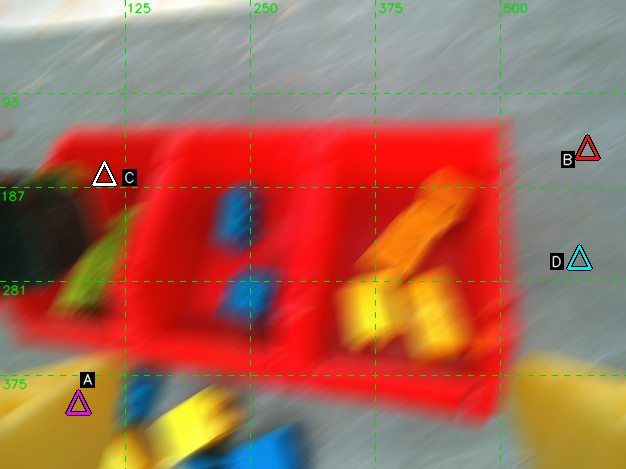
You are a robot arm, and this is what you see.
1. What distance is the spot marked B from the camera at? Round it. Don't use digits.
Thirty-one centimetres.
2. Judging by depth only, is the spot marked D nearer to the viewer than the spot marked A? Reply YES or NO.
NO.
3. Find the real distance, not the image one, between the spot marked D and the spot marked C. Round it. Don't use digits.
Forty-one centimetres.
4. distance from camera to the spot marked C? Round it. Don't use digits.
Thirty-six centimetres.
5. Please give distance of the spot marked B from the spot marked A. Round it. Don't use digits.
Thirty-seven centimetres.
